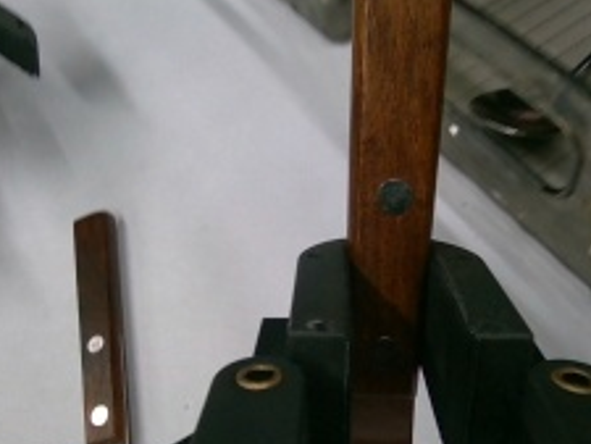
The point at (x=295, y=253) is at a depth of 9 inches.
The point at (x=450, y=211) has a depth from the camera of 8 inches.
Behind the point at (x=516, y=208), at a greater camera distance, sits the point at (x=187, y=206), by 2 inches.
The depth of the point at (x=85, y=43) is 13 inches.
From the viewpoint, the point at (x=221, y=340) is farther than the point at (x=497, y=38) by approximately 2 inches.
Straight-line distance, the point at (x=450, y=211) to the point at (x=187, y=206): 4 inches.
